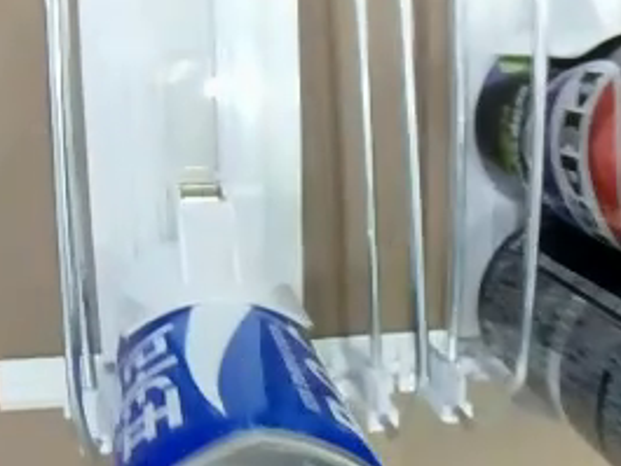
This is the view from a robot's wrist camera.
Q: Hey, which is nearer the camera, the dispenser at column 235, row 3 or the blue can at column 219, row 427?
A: the blue can
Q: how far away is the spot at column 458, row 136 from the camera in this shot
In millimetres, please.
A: 269 mm
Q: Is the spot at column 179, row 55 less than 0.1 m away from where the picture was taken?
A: no
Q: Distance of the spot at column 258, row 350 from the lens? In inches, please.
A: 6.4 in
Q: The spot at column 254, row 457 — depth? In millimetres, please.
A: 129 mm
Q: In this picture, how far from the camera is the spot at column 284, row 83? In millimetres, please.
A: 256 mm
